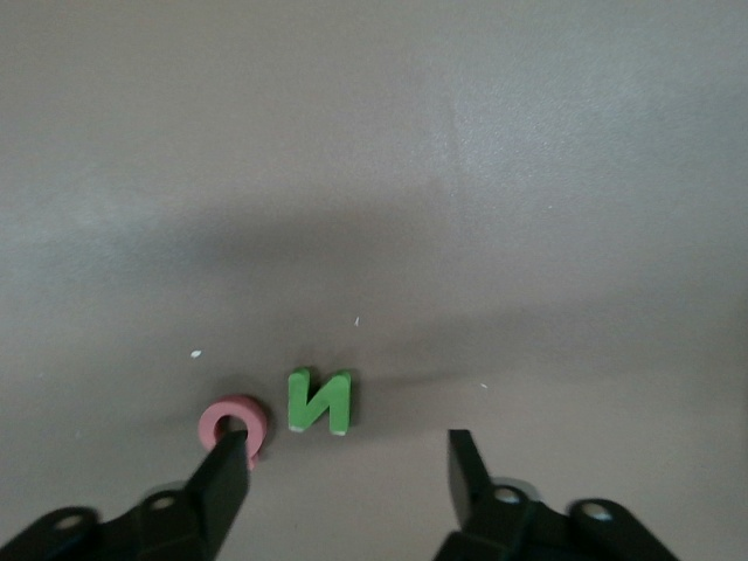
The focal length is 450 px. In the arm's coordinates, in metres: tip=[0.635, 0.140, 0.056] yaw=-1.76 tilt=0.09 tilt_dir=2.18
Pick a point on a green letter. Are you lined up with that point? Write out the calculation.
Green letter: pixel (333, 396)
Spot straight below the gripper: (361, 380)
Gap right in the picture ~ -0.013 m
Gap up in the picture ~ -0.006 m
Picture right, in the arm's axes = (cos(yaw), sin(yaw)) = (cos(-1.76), sin(-1.76)) = (-0.188, -0.982)
Picture up, in the arm's axes = (-sin(yaw), cos(yaw)) = (0.982, -0.188)
Move = gap right * picture right + gap up * picture up = -0.013 * (-0.188, -0.982) + (-0.006) * (0.982, -0.188) = (-0.003, 0.014) m
New position = tip + move = (0.635, 0.140) + (-0.003, 0.014) = (0.632, 0.154) m
Length of the move = sqrt((-0.003)**2 + 0.014**2) = 0.014 m
Lined up (within 0.02 m)? 0.014 < 0.02, so yes
